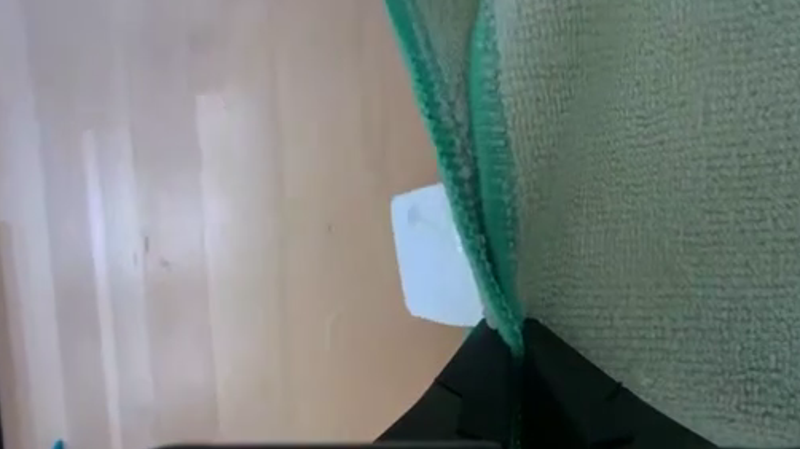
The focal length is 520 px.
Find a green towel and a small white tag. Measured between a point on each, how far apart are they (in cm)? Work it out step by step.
Green towel: at (701, 120), depth: about 10.5 cm
Small white tag: at (439, 285), depth: about 14.4 cm
Difference across the image: about 6.7 cm
Depth difference = 14.4 - 10.5 = 3.9 cm
Total distance = sqrt(difference across the image^2 + depth difference^2) = sqrt(6.7^2 + 3.9^2) = 7.8 cm
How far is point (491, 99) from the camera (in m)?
0.125
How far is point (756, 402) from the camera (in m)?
0.104
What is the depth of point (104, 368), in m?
0.254
